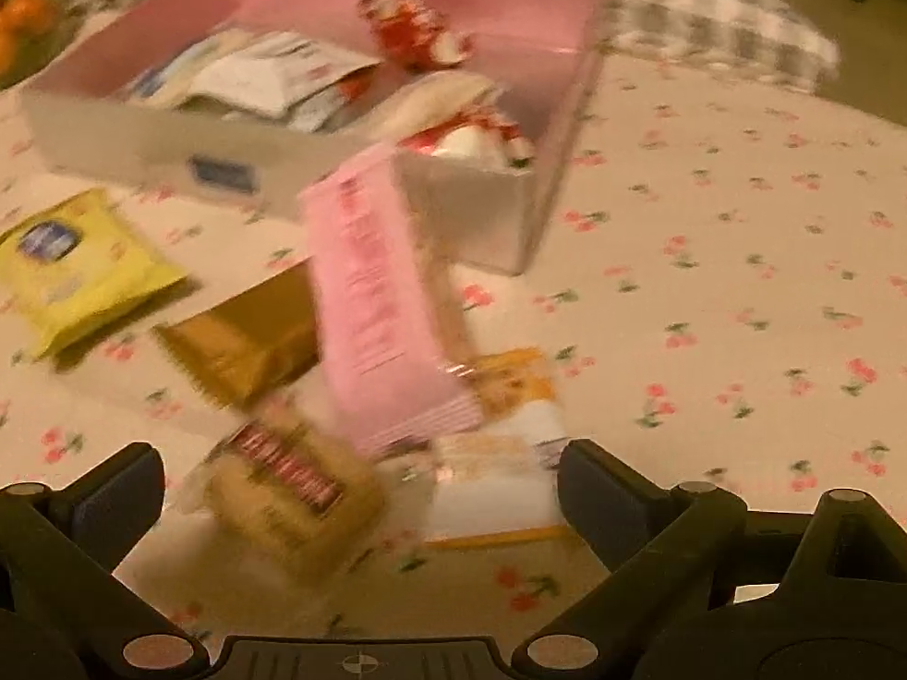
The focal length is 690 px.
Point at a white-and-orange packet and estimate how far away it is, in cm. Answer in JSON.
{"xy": [500, 479], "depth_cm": 17.7}
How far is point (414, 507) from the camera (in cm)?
18.9
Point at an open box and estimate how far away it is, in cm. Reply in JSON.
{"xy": [269, 160], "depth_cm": 26.1}
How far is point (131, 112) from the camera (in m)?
0.275
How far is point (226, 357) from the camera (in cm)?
21.0
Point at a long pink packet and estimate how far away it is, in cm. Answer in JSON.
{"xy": [380, 303], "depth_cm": 19.3}
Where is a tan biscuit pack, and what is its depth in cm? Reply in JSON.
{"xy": [292, 497], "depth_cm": 17.1}
